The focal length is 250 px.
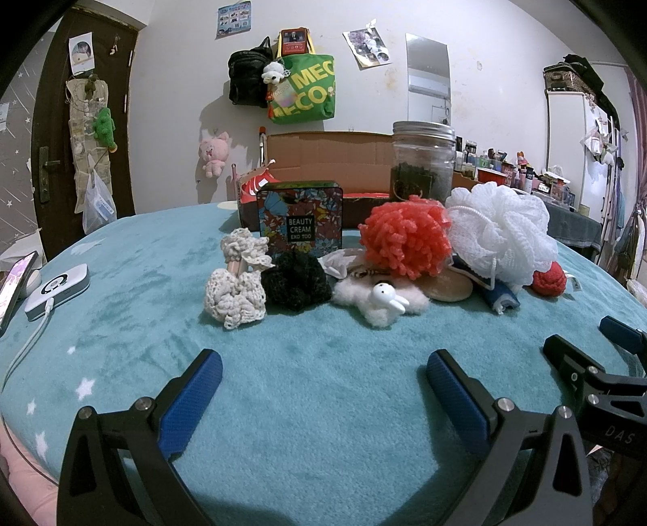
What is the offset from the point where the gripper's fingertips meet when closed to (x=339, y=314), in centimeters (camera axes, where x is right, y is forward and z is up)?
(0.9, 1.6, 1.5)

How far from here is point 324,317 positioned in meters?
0.14

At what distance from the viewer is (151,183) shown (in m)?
1.19

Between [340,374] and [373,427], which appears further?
[340,374]

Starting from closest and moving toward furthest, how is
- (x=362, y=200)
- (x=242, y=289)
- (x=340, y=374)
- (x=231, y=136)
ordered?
(x=340, y=374) → (x=242, y=289) → (x=362, y=200) → (x=231, y=136)

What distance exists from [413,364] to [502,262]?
0.299ft

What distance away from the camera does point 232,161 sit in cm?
120.0

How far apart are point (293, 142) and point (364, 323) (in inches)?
17.70

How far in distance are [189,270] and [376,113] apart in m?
1.36

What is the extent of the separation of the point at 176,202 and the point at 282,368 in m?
1.55

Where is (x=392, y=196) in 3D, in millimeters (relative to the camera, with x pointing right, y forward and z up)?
(59, 202, 73)

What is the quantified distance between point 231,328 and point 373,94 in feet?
4.71

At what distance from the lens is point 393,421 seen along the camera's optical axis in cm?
8.4

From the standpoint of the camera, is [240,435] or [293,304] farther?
[293,304]

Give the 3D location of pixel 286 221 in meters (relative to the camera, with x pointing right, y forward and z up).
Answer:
(-0.029, 0.189, 0.046)

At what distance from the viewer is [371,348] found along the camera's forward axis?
0.12 metres

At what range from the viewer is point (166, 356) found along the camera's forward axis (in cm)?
10.8

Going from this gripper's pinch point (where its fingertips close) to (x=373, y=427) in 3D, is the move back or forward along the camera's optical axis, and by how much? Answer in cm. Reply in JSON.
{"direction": "back", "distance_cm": 4.8}

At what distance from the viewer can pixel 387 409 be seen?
3.51 inches

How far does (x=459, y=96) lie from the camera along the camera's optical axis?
1.03 meters

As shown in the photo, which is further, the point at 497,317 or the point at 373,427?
the point at 497,317

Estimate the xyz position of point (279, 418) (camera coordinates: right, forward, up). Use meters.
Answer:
(-0.018, 0.085, -0.054)

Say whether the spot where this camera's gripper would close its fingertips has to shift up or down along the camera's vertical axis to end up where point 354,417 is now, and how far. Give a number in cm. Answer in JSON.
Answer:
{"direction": "down", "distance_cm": 1.9}

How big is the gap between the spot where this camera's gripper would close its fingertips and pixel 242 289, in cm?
5.6

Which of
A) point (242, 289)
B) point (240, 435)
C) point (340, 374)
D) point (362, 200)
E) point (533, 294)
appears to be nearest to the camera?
point (240, 435)

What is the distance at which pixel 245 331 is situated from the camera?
13.2cm

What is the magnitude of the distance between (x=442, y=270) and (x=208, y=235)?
26.4cm
